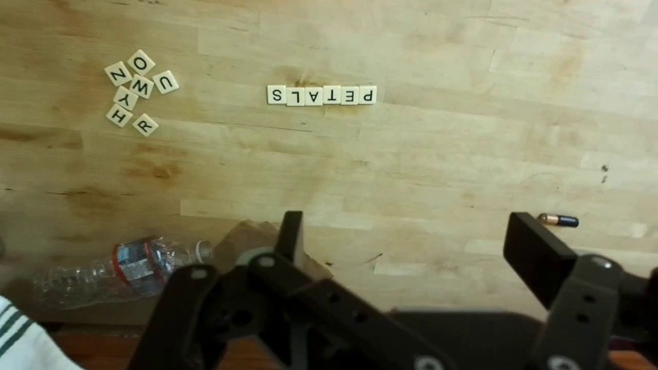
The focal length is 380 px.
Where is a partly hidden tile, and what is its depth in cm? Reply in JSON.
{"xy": [117, 72], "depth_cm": 36.1}
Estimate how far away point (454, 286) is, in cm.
54.0
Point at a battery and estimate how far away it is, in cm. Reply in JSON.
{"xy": [567, 221], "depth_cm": 49.5}
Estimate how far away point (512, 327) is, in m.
0.090
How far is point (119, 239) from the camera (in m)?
0.453
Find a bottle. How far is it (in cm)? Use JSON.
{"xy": [126, 276], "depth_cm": 41.6}
